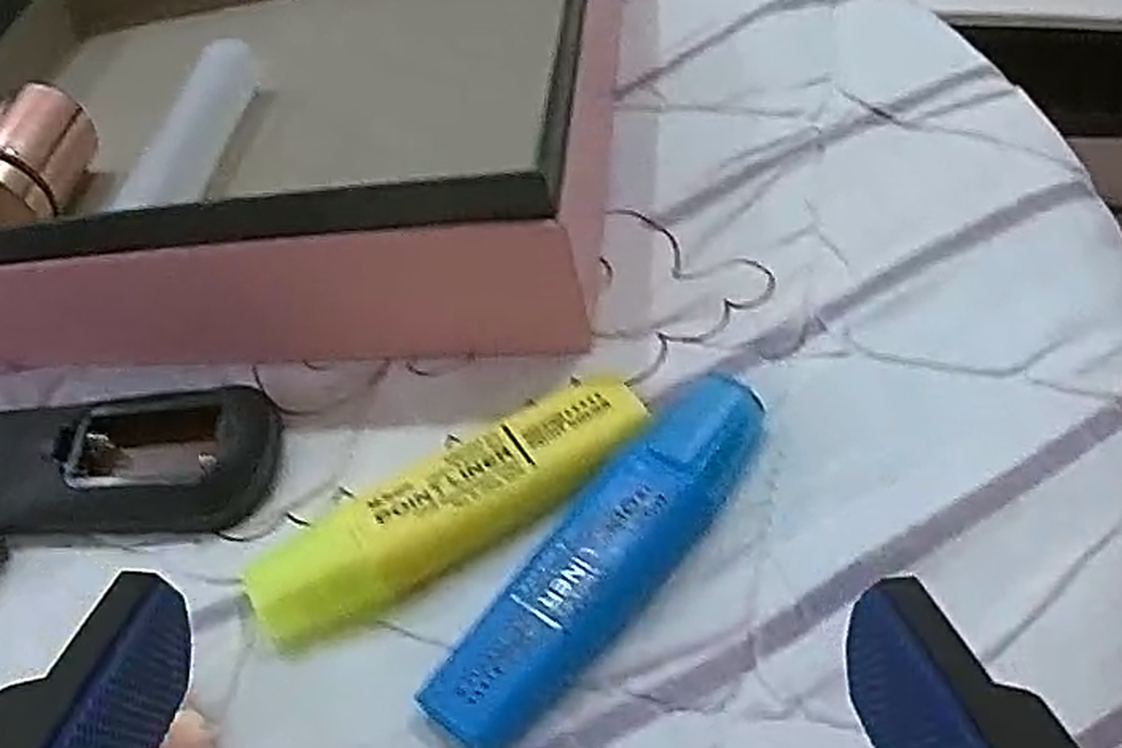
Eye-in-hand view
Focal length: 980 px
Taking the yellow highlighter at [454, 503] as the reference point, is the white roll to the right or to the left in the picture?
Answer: Left.
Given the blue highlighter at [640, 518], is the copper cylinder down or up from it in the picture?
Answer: Up.
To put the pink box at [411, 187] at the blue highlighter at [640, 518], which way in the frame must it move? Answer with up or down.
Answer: Down.
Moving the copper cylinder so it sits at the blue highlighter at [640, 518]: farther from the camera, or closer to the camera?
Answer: Closer.
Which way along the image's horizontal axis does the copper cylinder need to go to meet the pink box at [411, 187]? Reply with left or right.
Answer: Right.
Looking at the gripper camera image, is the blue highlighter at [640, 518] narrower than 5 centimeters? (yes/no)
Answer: Yes.
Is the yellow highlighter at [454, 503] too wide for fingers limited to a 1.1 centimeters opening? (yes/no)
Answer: Yes.
